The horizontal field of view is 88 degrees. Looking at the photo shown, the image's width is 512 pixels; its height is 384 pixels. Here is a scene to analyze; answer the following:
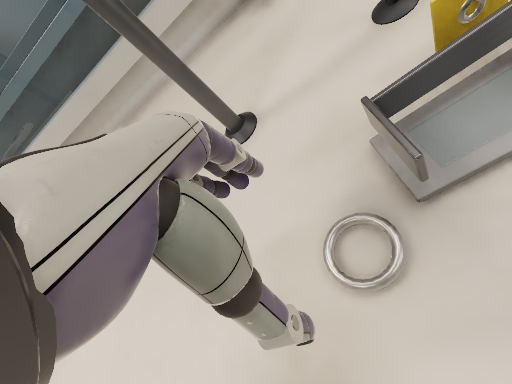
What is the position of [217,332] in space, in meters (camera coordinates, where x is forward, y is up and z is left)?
(0.272, -0.145, 0.040)

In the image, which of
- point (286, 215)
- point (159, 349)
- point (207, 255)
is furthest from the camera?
point (159, 349)

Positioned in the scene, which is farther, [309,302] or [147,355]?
[147,355]

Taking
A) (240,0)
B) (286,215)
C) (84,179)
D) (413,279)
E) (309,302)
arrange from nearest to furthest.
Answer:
(84,179), (413,279), (309,302), (286,215), (240,0)

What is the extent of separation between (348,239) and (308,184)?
0.074 meters

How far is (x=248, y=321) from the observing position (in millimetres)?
106

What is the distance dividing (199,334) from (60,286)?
0.894ft

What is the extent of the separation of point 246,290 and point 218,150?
7.8 centimetres

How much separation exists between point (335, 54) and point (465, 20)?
0.148 m

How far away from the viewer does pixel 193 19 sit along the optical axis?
58.2 centimetres

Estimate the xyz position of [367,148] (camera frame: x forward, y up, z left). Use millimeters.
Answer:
(258, 43, -109)

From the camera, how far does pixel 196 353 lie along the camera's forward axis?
0.276 meters

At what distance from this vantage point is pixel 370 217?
0.719 feet

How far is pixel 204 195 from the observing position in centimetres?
8.7

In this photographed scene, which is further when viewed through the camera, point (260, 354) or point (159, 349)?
point (159, 349)

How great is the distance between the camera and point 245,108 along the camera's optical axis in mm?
408

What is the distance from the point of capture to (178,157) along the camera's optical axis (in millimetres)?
95

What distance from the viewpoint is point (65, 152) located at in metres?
0.066

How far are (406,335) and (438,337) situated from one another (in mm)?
19

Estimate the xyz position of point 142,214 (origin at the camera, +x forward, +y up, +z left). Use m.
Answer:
(0.067, -0.006, 0.029)

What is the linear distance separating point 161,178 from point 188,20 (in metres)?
0.635

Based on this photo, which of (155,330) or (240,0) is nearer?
(155,330)

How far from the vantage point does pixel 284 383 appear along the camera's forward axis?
0.215 meters
